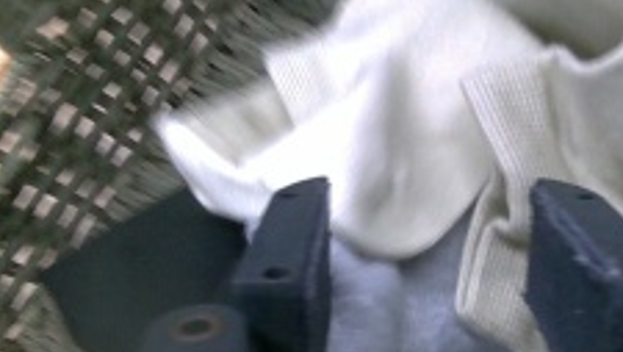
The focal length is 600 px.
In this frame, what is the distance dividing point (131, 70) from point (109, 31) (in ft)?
0.06

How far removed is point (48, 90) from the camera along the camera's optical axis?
0.616 feet

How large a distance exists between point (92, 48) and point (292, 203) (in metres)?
0.13

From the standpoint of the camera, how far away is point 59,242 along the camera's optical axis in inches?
8.49

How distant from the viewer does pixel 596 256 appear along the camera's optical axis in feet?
0.24

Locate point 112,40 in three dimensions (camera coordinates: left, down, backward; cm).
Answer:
(6.3, -4.3, -20.1)

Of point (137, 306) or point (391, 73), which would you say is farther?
point (137, 306)

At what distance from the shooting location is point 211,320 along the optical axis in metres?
0.07

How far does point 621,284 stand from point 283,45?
7.34 inches

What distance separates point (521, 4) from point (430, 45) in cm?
2.7

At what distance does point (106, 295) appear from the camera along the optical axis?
0.19 meters

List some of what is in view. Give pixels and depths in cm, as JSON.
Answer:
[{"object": "white sock", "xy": [510, 95], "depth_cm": 12.4}]

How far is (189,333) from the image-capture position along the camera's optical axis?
0.237 ft

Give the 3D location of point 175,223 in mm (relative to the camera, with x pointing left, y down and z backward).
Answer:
(42, 15, -195)

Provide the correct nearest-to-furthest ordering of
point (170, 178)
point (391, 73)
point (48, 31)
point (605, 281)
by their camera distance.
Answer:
1. point (605, 281)
2. point (391, 73)
3. point (48, 31)
4. point (170, 178)

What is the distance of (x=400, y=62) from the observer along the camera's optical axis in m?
0.15

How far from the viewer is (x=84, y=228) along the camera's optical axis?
0.22 m

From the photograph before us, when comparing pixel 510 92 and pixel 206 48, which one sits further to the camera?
pixel 206 48
